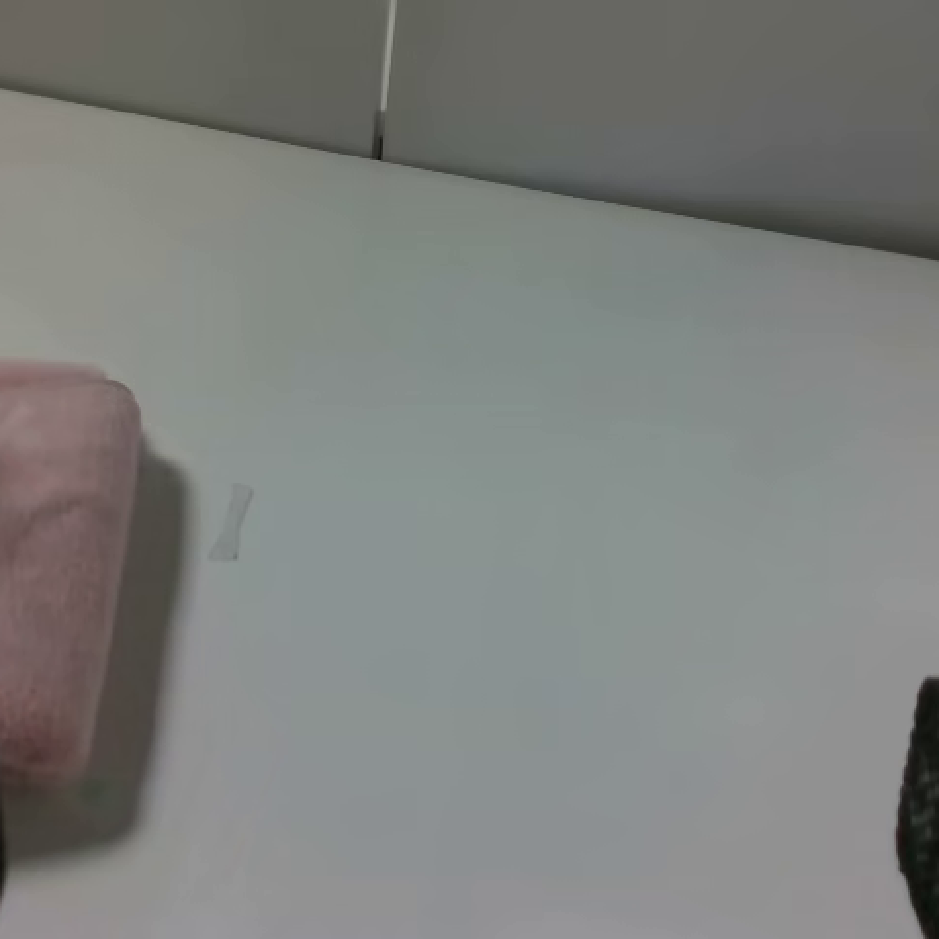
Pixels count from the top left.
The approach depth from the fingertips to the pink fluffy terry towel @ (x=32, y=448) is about 277 mm.
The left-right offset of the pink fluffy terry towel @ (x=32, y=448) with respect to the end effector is 132 mm to the left.
